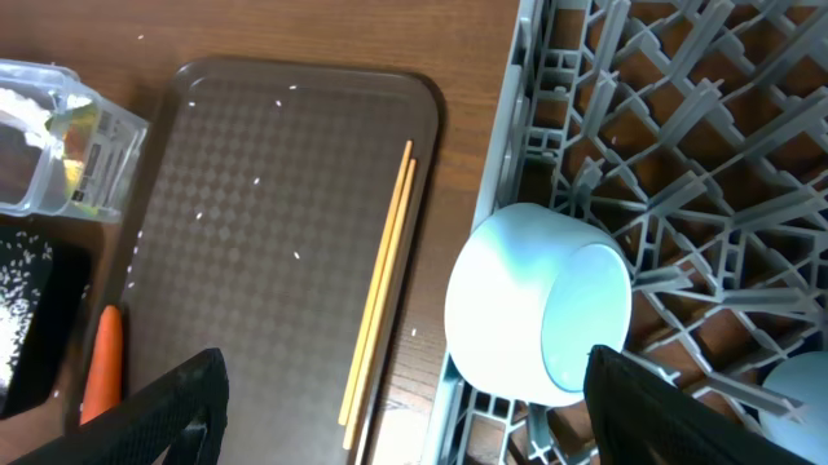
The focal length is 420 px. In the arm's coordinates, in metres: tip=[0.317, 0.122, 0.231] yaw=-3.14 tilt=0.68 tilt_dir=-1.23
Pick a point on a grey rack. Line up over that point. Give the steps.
Grey rack: at (785, 217)
Where the gripper would land: (475, 347)
Gap right in the image ≈ 0.193 m
Gap up in the image ≈ 0.081 m
Image right, in the arm's axes = (cos(yaw), sin(yaw)) = (cos(-3.14), sin(-3.14)) = (-1.000, -0.002)
Image up, in the arm's axes = (-sin(yaw), cos(yaw)) = (0.002, -1.000)
Move = gap right × image right + gap up × image up = 0.193 × (-1.000, -0.002) + 0.081 × (0.002, -1.000) = (-0.193, -0.081) m
New position = tip + move = (0.317, 0.122) + (-0.193, -0.081) = (0.124, 0.041) m
Distance to move = √((-0.193)² + (-0.081)²) = 0.209 m
Lined up before moving (within 0.02 m)? 0.209 ≥ 0.02, so no
